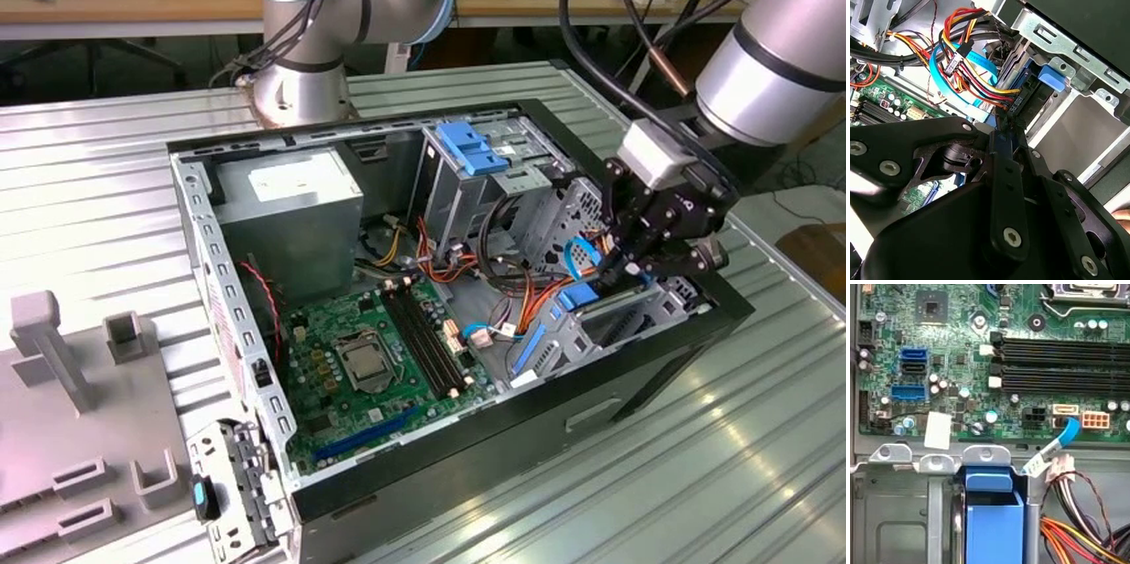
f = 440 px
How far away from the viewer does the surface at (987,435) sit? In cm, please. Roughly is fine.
I'd estimate 30 centimetres.
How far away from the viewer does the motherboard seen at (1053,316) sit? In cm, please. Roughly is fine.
I'd estimate 31 centimetres.
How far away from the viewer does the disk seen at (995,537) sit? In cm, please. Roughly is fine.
I'd estimate 16 centimetres.
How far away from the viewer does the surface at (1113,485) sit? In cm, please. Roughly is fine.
I'd estimate 32 centimetres.
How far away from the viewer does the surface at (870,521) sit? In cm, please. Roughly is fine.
I'd estimate 30 centimetres.
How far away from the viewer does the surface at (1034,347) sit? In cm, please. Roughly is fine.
I'd estimate 31 centimetres.
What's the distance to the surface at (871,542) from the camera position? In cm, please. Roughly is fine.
Looks like 30 centimetres.
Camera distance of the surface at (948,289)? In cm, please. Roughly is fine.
I'd say 31 centimetres.
